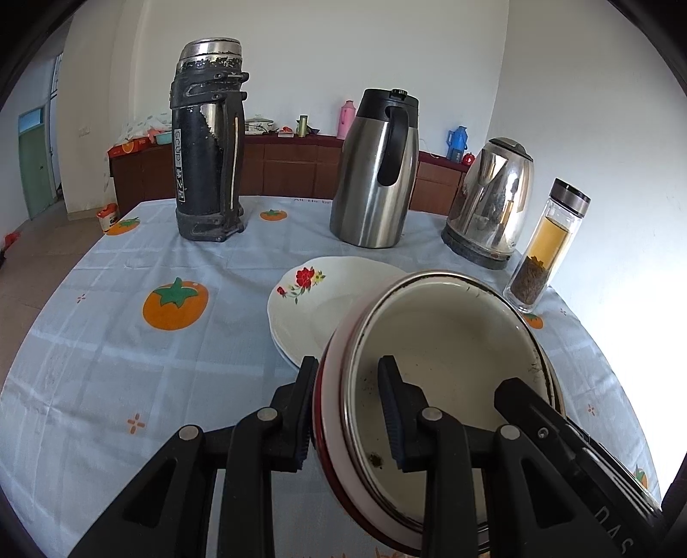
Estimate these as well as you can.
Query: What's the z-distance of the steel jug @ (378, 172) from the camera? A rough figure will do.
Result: 323 millimetres.
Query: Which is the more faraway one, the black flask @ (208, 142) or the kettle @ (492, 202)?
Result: The kettle.
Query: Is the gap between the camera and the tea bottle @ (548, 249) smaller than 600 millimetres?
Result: Yes.
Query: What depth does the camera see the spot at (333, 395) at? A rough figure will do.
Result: 74 millimetres.
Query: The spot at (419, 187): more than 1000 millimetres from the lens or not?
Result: Yes.
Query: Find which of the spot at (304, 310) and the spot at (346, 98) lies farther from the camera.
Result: The spot at (346, 98).
